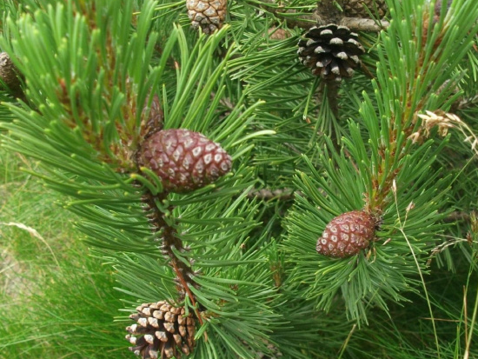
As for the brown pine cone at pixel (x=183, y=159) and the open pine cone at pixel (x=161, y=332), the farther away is the open pine cone.
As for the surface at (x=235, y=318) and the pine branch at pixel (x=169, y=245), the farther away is the surface at (x=235, y=318).
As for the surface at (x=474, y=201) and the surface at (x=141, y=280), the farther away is the surface at (x=474, y=201).
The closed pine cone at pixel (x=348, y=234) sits 49.7cm from the camera.
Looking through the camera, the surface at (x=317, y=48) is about 53.7cm away.
